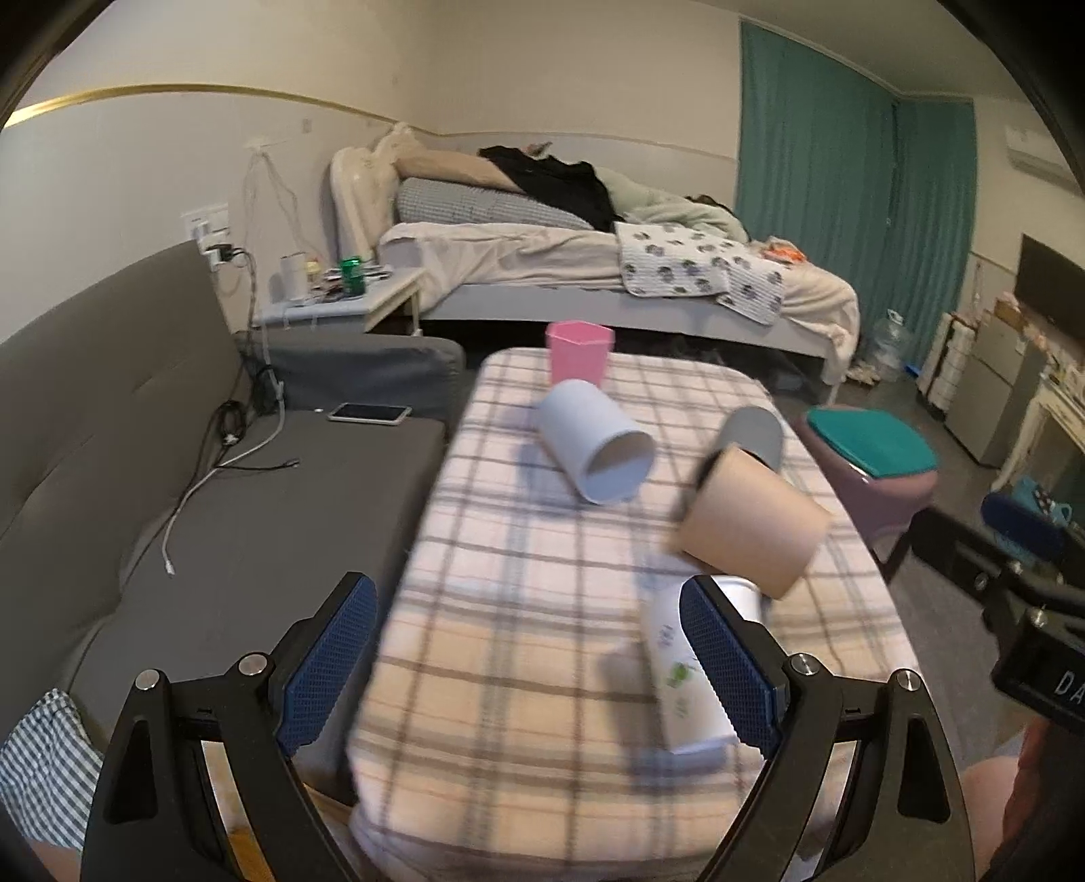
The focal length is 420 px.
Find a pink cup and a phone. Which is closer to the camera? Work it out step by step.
Pink cup: at (582, 347), depth ≈ 37.5 cm
Phone: at (378, 414), depth ≈ 80.4 cm
Compare the depths: 37.5 < 80.4
Closer to the camera: pink cup
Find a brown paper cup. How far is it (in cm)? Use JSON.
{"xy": [755, 528], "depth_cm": 22.9}
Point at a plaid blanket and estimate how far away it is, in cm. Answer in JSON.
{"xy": [506, 739], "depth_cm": 18.5}
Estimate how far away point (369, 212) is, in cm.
127.8
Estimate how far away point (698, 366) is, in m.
0.572
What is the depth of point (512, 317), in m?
1.448
